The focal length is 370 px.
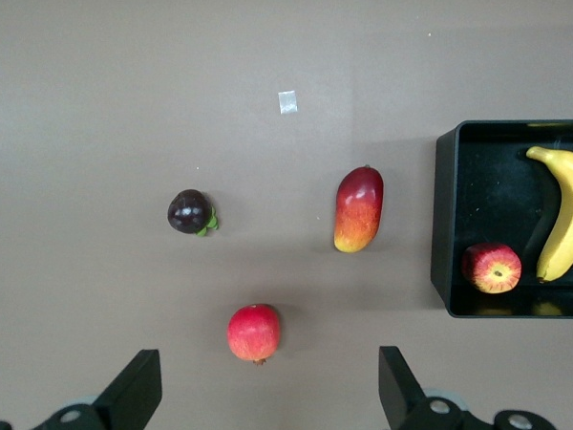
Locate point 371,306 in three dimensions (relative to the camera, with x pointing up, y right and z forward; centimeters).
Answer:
(-13.9, 13.0, 56.1)

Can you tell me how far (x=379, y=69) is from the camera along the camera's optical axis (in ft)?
1.679

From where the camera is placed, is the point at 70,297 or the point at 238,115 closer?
the point at 238,115

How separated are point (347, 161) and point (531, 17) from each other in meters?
0.312

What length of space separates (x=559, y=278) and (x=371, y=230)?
0.990 ft

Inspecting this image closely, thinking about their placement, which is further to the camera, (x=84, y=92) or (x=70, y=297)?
(x=70, y=297)

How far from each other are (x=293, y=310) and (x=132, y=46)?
0.452 meters

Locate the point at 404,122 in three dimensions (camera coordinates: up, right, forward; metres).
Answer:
(0.131, 0.167, 0.520)

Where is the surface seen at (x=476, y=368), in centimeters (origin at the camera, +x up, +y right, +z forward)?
(-23.9, 29.5, 56.4)

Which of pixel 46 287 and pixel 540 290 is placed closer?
pixel 540 290

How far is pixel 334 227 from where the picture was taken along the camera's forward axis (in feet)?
1.698

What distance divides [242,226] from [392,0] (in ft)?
1.243

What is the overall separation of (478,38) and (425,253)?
12.13 inches

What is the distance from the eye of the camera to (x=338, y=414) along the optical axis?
1.935ft

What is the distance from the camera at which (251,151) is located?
0.539m

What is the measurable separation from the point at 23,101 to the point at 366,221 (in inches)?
20.84

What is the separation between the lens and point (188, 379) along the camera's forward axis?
0.600 metres

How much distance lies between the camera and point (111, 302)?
590 mm

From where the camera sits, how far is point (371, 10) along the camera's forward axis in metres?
0.502

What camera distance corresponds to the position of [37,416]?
629 millimetres

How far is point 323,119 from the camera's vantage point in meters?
0.526
